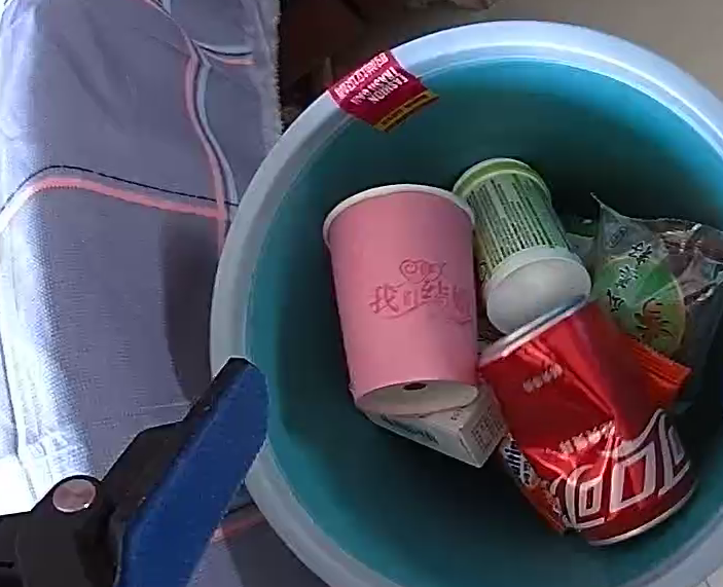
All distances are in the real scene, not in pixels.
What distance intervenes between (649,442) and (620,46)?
0.152 meters

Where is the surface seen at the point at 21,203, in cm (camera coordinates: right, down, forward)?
(-16.1, -3.5, 26.3)

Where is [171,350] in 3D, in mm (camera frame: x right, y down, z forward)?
(-87, 27, 278)

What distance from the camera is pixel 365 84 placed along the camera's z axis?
0.801ft

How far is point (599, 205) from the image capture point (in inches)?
11.00

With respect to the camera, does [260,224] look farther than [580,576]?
Yes

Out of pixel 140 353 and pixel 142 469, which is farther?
pixel 140 353

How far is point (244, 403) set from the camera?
113mm

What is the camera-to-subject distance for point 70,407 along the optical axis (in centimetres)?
23.1

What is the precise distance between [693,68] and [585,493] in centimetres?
52.9

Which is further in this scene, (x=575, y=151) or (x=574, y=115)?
(x=575, y=151)

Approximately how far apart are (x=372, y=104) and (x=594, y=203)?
116 millimetres

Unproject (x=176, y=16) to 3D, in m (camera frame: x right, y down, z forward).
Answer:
(-0.138, -0.186, 0.404)

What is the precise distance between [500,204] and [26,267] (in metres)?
0.222

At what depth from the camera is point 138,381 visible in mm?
255

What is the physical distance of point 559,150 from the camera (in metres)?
0.276

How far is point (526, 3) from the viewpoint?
2.176 feet

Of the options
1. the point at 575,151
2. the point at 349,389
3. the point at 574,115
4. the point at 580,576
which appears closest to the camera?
the point at 580,576

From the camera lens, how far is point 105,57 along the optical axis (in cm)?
30.6

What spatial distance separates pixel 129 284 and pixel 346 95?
0.128 metres

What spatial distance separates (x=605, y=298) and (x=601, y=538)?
10.6cm

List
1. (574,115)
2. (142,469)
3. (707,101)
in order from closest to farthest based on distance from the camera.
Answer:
(142,469) → (707,101) → (574,115)

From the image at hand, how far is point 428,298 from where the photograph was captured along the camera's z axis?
0.826 ft
